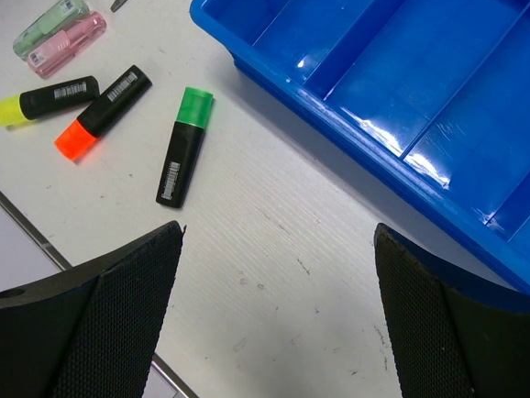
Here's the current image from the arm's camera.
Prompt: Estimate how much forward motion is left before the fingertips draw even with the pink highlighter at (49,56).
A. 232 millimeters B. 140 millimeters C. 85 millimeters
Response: A. 232 millimeters

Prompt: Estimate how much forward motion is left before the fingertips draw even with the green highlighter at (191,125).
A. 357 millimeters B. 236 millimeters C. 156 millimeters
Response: C. 156 millimeters

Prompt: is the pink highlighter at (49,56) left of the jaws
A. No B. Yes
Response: B. Yes

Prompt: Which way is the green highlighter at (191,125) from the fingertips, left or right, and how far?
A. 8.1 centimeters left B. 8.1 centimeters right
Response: A. 8.1 centimeters left

